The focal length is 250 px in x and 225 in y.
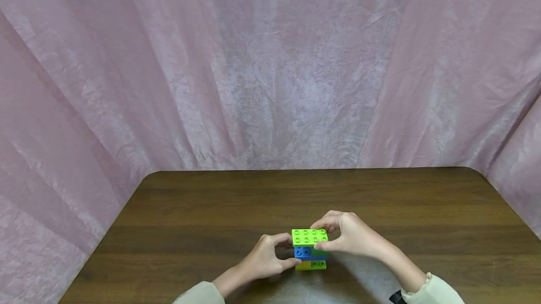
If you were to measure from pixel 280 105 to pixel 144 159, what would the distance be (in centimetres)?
45.6

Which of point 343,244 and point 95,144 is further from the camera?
point 95,144

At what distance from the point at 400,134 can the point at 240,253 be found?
0.51m

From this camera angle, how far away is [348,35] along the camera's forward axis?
0.45 meters

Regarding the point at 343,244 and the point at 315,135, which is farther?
the point at 315,135

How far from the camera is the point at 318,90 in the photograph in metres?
0.55

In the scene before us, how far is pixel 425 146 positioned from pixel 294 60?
0.45 meters

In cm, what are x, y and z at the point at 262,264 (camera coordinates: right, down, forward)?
(-1.3, 22.1, 45.3)

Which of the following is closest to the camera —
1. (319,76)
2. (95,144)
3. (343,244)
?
(343,244)

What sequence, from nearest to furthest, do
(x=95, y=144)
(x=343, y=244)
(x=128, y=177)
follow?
(x=343, y=244)
(x=95, y=144)
(x=128, y=177)

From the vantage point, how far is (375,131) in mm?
635

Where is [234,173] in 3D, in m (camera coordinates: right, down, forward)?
(-0.111, 0.073, 0.789)

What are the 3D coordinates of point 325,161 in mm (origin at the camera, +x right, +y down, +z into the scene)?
(165, 32, 736)

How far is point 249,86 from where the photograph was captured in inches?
21.92

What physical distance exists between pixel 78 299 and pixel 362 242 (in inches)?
22.10

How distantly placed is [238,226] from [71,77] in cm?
51.2

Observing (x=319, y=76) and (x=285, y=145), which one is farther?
(x=285, y=145)

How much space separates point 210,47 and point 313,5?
0.22m

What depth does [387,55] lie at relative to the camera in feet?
1.55

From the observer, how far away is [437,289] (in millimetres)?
322

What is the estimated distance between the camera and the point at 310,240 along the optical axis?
443 mm

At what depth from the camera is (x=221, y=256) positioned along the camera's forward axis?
1.871 feet

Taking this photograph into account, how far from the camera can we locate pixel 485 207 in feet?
1.95
